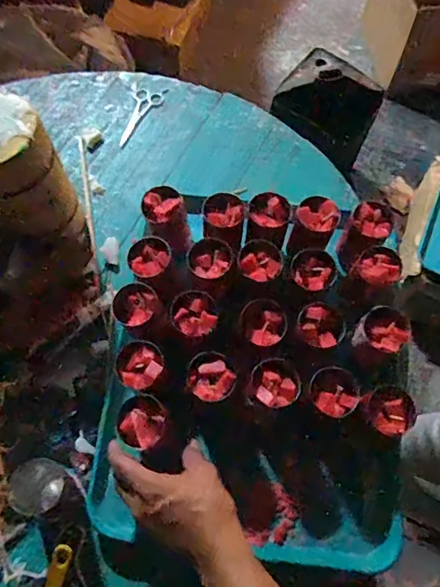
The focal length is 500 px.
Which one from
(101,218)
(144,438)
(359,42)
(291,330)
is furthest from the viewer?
(359,42)

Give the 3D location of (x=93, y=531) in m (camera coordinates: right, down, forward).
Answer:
(-0.143, 0.268, 0.574)

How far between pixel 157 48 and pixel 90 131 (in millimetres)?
1148

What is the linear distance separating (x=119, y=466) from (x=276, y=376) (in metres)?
0.186

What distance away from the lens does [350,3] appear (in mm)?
2105

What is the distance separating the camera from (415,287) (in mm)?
1235

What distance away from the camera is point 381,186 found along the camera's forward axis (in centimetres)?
162.8

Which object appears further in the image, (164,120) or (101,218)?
(164,120)

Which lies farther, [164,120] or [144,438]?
[164,120]

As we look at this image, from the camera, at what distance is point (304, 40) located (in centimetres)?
190.6

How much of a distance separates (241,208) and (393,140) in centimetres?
124.3

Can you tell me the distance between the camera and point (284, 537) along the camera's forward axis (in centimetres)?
57.1

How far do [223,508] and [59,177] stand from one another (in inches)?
17.41

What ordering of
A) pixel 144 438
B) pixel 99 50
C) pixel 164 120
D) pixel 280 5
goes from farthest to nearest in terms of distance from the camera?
pixel 280 5 → pixel 99 50 → pixel 164 120 → pixel 144 438

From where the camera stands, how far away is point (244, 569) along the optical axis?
438 millimetres

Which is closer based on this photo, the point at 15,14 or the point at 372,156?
the point at 15,14

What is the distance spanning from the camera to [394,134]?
1.665 meters

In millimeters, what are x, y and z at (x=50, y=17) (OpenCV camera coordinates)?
(-475, -775, 1396)

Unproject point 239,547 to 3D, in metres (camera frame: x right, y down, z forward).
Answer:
(0.017, 0.227, 0.456)

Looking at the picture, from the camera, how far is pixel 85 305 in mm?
666

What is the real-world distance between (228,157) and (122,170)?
0.164m

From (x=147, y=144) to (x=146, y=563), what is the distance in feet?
1.892

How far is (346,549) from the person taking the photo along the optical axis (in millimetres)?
569
